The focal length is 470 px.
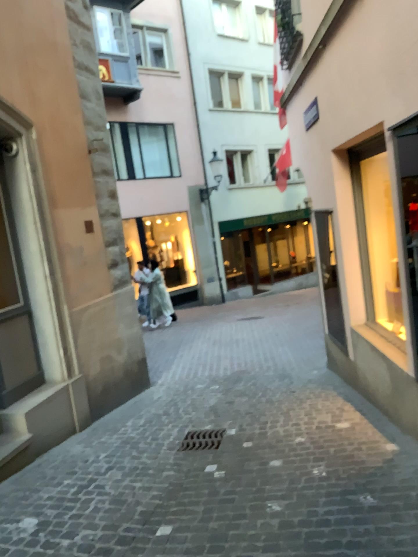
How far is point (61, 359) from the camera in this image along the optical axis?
4.59 metres

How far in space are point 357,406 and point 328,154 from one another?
237 centimetres

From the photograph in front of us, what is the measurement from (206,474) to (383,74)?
2.93 m

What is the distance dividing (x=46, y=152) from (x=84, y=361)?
215 centimetres

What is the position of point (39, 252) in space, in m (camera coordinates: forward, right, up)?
(4.46, -1.60, 0.19)

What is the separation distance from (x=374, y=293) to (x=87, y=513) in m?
3.14

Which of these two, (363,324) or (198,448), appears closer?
(198,448)

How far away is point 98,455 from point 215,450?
99cm

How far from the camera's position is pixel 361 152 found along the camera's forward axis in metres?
4.15

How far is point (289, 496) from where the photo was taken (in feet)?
9.34

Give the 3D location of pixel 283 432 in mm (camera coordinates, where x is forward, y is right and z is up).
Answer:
(3957, 632, -1354)

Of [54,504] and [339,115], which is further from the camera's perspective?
[339,115]

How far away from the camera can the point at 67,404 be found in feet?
14.8

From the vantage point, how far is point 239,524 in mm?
2629

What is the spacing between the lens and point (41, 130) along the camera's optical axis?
4613 millimetres

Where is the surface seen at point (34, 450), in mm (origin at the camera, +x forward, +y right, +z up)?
(3988, -1471, -1513)

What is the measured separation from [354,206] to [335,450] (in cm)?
235

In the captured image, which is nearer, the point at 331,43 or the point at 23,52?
the point at 331,43

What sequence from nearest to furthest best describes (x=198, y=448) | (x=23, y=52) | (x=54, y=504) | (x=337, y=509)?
(x=337, y=509) → (x=54, y=504) → (x=198, y=448) → (x=23, y=52)

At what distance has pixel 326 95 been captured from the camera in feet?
14.1

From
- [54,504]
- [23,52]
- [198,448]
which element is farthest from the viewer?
[23,52]

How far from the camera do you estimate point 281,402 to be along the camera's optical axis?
15.6 feet

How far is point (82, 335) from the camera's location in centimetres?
492
